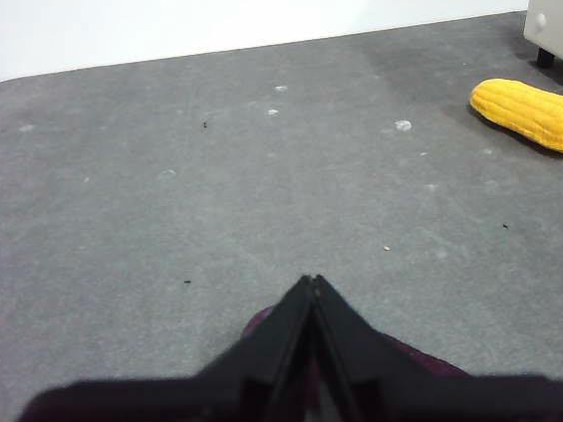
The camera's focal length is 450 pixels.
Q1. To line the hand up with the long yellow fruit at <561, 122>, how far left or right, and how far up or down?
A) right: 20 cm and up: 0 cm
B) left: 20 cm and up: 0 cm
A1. A

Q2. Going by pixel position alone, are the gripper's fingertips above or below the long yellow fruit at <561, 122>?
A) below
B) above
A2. A

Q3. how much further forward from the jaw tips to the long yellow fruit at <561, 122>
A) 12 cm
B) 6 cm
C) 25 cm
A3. C

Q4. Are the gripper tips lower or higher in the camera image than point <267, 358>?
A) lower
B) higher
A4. B

